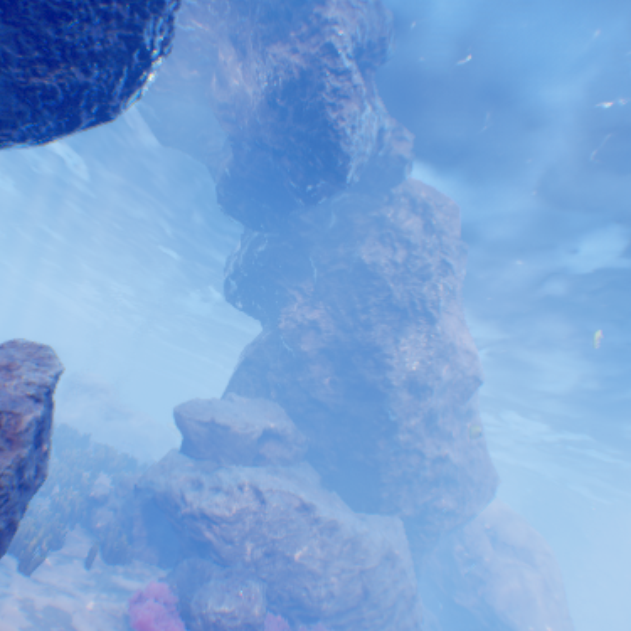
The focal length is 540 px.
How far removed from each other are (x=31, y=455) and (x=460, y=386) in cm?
1326

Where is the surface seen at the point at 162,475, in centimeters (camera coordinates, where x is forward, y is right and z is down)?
(1323, -389, 401)

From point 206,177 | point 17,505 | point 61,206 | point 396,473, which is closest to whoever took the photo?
point 17,505

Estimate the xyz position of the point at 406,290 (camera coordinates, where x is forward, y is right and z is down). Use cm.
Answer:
(1524, 244, -70)

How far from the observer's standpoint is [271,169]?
13198 mm

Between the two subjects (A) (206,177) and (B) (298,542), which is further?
(A) (206,177)

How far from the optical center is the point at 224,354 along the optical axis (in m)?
51.2

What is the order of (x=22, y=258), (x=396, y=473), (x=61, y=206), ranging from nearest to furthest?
(x=396, y=473)
(x=61, y=206)
(x=22, y=258)

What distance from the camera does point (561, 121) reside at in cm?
1248

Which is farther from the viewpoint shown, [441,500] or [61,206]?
[61,206]

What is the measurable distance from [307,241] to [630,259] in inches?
361

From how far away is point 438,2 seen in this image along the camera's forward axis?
1074cm

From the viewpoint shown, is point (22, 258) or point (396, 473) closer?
point (396, 473)

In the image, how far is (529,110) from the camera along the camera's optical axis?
12.5m

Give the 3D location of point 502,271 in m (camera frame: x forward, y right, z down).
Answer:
(19.26, 6.32, -1.51)

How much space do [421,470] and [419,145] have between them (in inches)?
360

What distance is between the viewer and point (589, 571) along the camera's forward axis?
44.8 metres

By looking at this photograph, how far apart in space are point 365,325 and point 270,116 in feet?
21.6

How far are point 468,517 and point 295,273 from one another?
10758mm

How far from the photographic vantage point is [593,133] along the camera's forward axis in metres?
12.5

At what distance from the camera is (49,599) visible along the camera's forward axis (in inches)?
358

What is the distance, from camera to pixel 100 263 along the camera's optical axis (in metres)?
37.6

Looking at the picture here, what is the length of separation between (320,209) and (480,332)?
12049 mm
